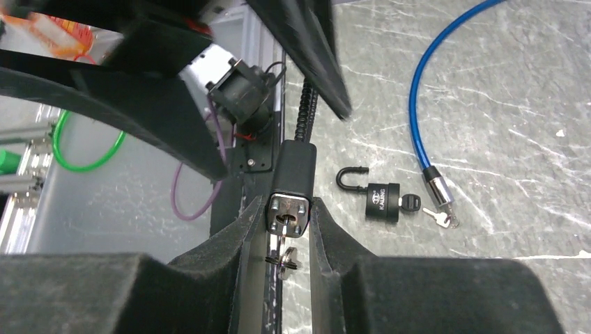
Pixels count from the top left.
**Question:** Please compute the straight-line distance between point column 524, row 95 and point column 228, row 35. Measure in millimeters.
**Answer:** 570

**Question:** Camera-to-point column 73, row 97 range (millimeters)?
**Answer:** 144

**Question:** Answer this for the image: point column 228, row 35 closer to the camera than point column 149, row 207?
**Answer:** No.

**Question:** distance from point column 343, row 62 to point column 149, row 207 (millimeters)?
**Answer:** 450

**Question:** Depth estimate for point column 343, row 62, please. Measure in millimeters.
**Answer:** 572

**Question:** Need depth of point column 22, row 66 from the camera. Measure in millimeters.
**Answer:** 128

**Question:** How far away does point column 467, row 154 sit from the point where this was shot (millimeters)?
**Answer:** 473

